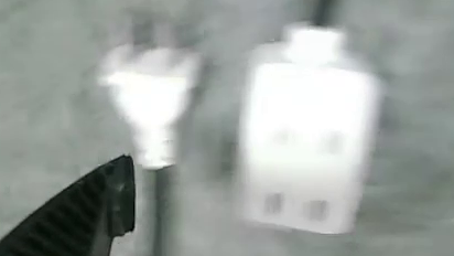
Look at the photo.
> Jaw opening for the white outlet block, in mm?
Approximately 38mm.
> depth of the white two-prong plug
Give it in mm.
Approximately 145mm.
